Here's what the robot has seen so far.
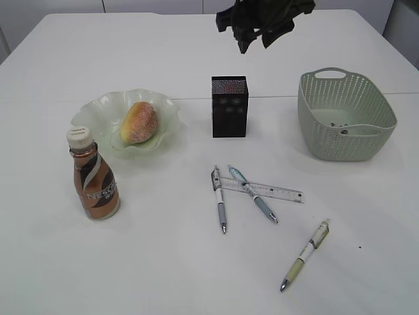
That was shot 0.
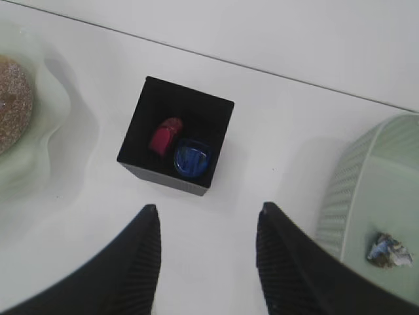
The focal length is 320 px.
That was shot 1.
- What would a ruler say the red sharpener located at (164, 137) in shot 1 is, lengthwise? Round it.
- 4 centimetres
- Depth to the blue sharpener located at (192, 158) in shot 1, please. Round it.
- 32 centimetres
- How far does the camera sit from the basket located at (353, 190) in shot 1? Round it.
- 25 centimetres
